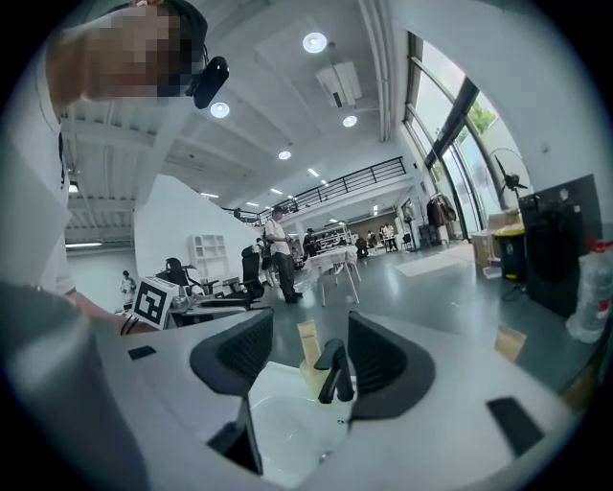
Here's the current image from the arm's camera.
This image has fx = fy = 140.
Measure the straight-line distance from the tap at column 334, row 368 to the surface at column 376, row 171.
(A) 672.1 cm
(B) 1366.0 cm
(A)
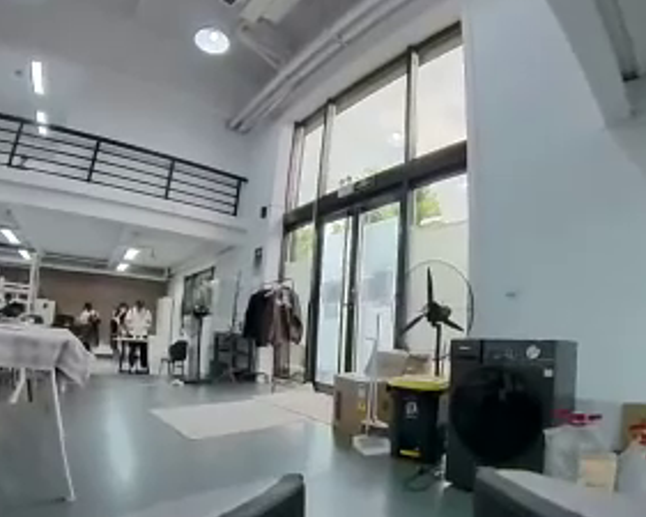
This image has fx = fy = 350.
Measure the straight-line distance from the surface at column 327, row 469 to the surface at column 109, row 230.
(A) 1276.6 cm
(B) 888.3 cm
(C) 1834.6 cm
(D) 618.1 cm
(D)
